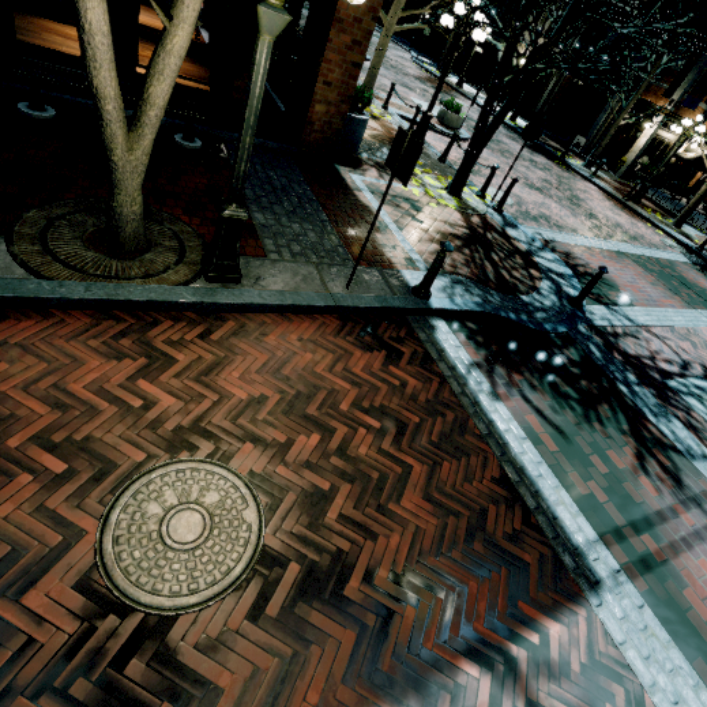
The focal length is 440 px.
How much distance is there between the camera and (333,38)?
7.08 m

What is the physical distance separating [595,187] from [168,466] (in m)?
20.6

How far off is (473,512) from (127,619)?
271 centimetres

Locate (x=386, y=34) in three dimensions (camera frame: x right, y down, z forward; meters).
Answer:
(0.96, -9.42, 12.18)

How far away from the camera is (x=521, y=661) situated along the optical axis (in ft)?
10.6

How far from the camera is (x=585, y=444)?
17.0 ft

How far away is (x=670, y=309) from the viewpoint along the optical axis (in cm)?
979

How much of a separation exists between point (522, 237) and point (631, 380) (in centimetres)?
431

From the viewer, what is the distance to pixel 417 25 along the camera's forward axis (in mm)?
12233

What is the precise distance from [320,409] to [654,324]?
8029mm

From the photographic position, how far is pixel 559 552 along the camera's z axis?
397 cm

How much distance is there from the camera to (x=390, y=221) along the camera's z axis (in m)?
7.60

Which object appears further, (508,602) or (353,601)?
(508,602)

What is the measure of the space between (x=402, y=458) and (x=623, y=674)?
2270 millimetres

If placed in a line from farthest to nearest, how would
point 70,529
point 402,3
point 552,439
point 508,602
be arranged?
1. point 402,3
2. point 552,439
3. point 508,602
4. point 70,529

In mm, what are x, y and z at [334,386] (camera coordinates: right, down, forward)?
(-190, 316, 4502)

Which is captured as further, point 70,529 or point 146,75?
point 146,75

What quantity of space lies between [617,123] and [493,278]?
17.2 m

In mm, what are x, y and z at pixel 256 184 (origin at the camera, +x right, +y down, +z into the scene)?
(-1539, -2716, 6845)

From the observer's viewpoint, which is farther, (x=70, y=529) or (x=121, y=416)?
(x=121, y=416)

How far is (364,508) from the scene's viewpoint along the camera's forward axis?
3.65m

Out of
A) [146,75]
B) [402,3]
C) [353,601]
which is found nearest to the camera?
[353,601]

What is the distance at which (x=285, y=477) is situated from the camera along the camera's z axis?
3613 mm
